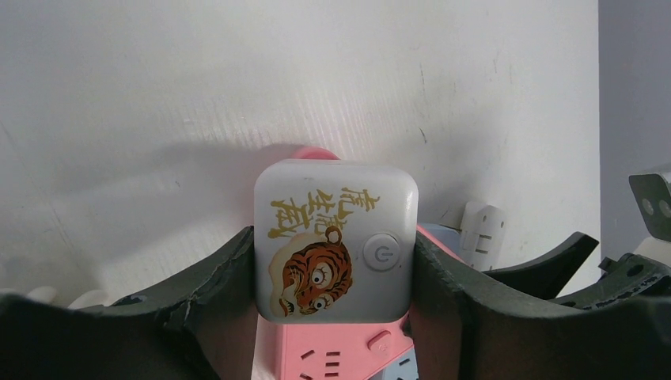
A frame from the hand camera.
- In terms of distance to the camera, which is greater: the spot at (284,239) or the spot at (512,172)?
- My answer is the spot at (512,172).
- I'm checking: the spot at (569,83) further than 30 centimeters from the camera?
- Yep.
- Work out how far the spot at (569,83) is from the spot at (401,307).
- Around 35.5 centimeters.
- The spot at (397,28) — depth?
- Looks like 22.5 centimeters.
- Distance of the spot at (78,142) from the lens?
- The spot at (78,142) sits about 14.2 centimeters away.
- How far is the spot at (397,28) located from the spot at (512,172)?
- Close to 18.4 centimeters.
